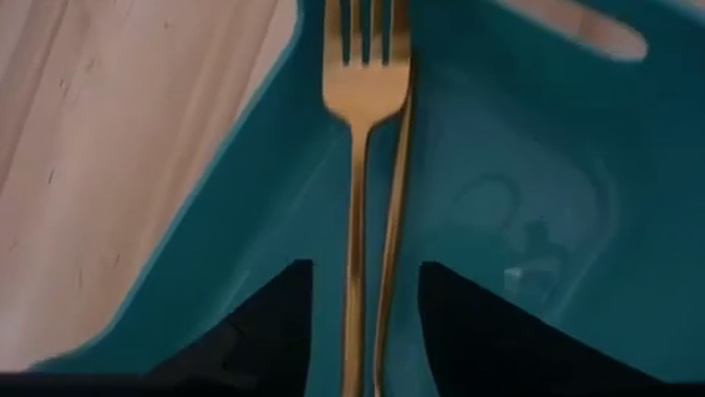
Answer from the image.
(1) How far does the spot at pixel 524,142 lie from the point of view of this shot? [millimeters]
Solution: 187 millimeters
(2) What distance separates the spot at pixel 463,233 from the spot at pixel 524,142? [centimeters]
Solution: 4.2 centimeters
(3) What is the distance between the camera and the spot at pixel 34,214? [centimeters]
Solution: 23.1 centimeters
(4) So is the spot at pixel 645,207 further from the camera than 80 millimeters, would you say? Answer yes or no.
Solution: Yes
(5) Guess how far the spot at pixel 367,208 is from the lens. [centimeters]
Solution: 19.3 centimeters
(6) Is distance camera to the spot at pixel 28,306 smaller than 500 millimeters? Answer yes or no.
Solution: Yes
